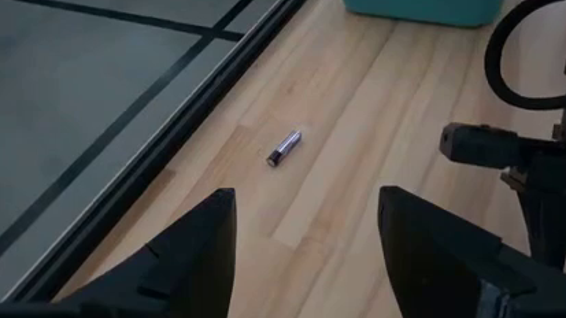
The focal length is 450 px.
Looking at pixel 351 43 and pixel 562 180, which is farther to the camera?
pixel 351 43

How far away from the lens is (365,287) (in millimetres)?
319

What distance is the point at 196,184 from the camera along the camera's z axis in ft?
1.32

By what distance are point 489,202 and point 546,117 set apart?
0.11m

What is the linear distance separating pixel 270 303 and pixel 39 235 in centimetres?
136.8

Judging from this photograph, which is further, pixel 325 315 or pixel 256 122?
pixel 256 122

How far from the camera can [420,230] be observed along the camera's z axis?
8.4 cm

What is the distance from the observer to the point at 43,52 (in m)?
2.21

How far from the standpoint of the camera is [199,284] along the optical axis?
71 millimetres

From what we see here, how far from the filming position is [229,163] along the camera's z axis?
414 mm

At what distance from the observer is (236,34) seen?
6.755 ft

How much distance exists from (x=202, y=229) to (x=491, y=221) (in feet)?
1.02

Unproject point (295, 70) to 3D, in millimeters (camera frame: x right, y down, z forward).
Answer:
(13, -99, 493)

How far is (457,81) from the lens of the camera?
0.44m

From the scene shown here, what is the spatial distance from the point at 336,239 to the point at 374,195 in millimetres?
51

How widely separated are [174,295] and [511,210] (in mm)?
338

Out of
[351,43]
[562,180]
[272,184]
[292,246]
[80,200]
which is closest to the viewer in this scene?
[562,180]

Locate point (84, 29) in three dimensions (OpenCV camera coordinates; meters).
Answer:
(-1.082, -0.703, 2.315)

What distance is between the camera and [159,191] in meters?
0.40

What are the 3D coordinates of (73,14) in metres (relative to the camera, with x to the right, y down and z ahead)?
(-1.210, -0.833, 2.445)

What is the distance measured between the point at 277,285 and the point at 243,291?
25 mm

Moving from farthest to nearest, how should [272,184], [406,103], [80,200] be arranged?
[80,200], [406,103], [272,184]

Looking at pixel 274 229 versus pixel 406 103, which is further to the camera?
pixel 406 103
